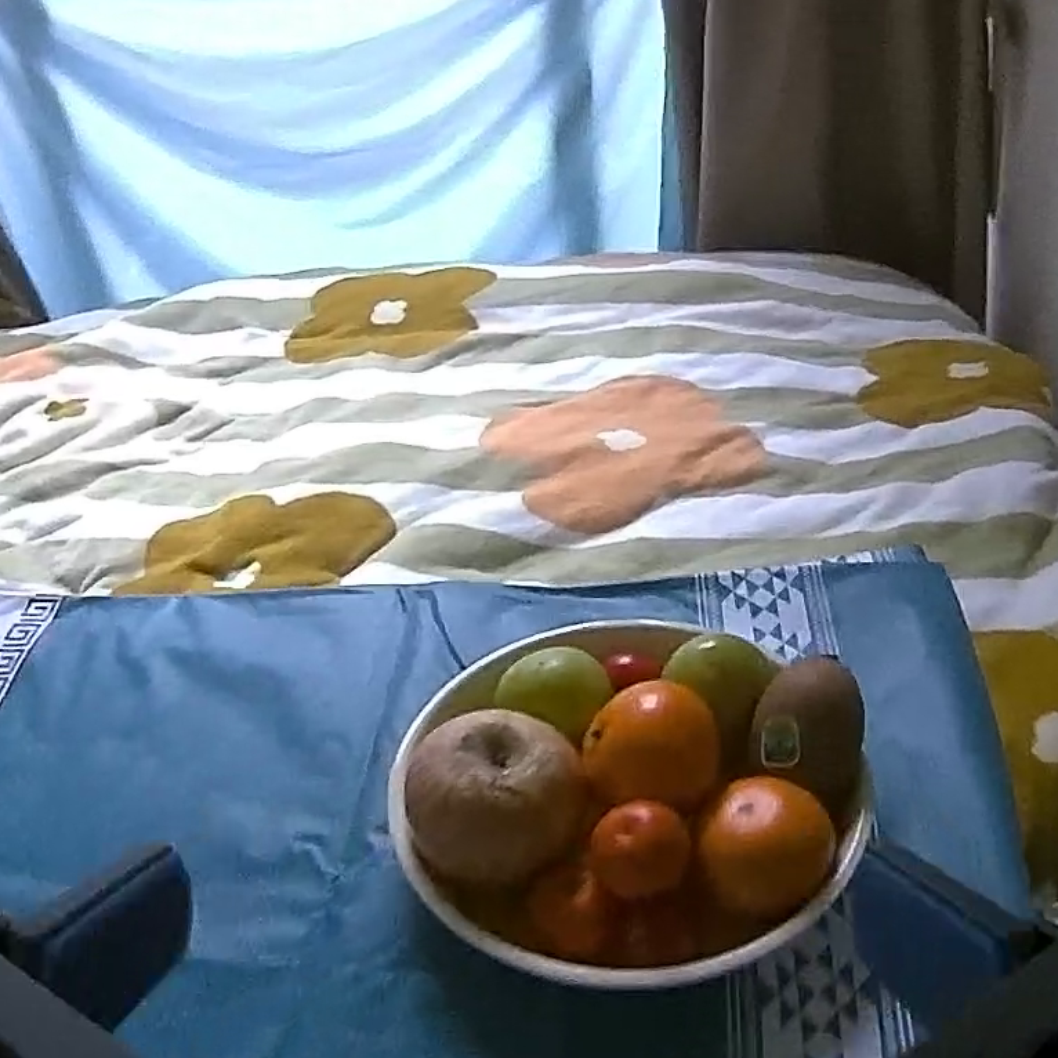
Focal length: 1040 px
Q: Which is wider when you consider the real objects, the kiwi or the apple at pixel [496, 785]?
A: apple
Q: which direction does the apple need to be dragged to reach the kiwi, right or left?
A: right
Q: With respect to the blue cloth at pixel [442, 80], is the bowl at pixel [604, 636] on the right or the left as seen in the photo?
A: right
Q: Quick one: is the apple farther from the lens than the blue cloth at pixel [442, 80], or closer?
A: closer
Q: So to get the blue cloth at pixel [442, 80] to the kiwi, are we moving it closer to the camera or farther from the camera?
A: closer
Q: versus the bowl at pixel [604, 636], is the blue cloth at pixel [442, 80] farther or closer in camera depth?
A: farther
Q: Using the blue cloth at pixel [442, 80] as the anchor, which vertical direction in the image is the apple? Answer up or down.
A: down
